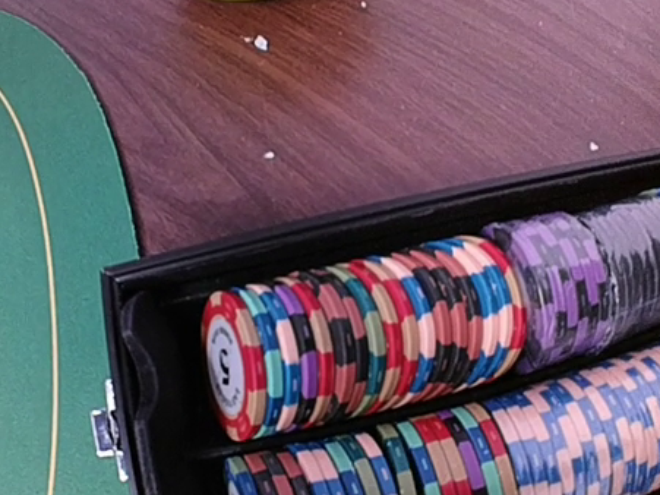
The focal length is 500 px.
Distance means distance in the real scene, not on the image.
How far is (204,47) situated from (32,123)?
8.1 centimetres

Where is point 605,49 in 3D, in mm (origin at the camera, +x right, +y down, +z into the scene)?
(123, -89, 187)

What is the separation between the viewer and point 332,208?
165mm

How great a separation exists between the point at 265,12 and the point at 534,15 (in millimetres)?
119

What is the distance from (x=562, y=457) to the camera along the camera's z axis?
9.6 cm

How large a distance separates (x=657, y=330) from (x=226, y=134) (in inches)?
6.31

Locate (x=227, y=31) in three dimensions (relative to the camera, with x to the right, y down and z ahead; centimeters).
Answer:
(-4.2, -9.2, 19.5)

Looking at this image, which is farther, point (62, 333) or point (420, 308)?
point (62, 333)

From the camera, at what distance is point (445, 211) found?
0.130 meters

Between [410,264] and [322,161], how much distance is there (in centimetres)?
6.5

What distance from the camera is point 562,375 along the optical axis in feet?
0.385

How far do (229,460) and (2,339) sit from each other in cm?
10.4

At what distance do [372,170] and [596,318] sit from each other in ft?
0.294

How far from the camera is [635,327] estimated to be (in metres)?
0.117

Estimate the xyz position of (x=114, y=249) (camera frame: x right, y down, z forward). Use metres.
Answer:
(-0.074, 0.000, 0.161)

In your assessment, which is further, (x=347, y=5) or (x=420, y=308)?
(x=347, y=5)

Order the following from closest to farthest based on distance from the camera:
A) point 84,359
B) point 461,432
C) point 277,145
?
point 461,432 < point 84,359 < point 277,145

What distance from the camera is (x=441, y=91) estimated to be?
0.180m

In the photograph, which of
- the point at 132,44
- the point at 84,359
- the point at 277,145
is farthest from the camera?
the point at 132,44

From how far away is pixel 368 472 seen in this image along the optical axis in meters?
0.101

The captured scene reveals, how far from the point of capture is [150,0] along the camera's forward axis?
0.675 feet

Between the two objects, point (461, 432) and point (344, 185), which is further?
point (344, 185)

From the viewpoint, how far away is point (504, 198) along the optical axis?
0.427 feet
